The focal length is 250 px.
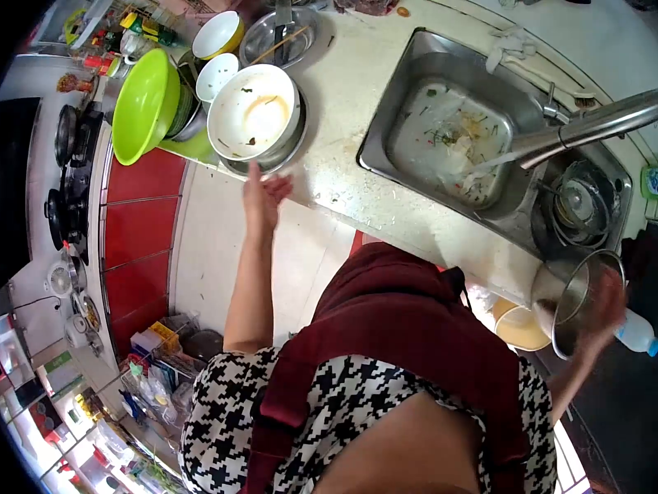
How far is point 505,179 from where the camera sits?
0.547m

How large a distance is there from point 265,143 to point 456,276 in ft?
1.474

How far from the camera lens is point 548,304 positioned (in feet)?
1.109

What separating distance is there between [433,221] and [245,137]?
0.430 meters

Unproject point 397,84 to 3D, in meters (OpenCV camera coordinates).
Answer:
(0.142, -0.355, 0.451)

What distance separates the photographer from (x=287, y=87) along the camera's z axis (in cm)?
45.0

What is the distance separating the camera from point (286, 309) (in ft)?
5.349

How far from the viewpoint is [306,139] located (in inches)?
18.81

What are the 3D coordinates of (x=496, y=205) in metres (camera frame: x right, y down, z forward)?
(0.444, -0.112, 0.559)

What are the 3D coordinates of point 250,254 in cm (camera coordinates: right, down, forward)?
(-12.0, 1.0, 37.2)

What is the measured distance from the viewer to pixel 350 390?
166 millimetres

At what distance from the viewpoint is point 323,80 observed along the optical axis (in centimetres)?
44.4

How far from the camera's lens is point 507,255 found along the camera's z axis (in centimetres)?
42.0

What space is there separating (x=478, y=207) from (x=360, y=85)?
0.414 m

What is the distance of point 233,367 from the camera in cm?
19.9

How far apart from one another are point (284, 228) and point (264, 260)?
3.299 feet

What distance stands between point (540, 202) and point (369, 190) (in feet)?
1.440

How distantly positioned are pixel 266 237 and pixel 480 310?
1029 millimetres
